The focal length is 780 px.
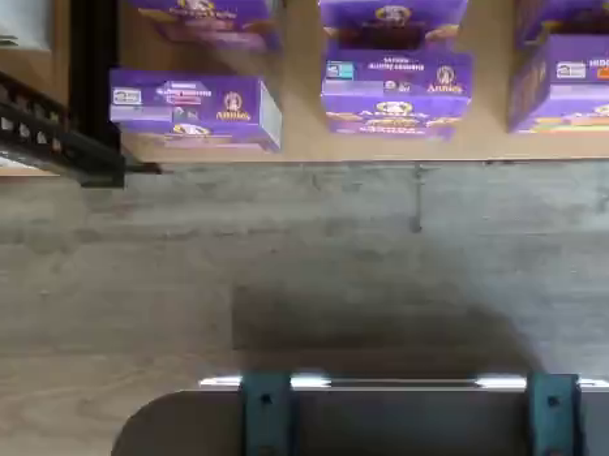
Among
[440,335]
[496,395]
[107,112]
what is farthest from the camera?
[440,335]

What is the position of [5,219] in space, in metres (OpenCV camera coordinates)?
(-0.386, -0.010, 1.054)

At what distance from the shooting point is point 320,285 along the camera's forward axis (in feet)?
3.325

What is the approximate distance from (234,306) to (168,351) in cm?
10.2

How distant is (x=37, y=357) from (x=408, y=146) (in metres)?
0.550

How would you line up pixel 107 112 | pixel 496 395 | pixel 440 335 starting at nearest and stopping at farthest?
pixel 496 395 → pixel 107 112 → pixel 440 335

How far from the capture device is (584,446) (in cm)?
60.9

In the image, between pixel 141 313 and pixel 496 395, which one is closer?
pixel 496 395

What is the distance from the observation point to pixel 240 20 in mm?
831

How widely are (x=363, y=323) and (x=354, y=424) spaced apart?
34.4 centimetres

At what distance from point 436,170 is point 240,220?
10.30 inches

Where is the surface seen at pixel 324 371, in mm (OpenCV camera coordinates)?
(25, 186, 1006)

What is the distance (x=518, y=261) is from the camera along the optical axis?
991 mm

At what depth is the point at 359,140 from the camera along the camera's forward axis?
3.117ft

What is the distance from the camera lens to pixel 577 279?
982 mm

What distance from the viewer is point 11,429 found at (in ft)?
3.410

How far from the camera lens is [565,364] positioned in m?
0.978

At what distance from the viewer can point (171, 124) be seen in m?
0.764

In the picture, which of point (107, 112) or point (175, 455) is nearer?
point (175, 455)

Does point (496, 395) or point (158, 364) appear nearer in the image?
point (496, 395)

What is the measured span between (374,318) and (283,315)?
0.118 metres

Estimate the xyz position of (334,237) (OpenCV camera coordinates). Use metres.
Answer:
(0.039, 0.013, 1.015)

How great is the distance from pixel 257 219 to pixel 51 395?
351 mm
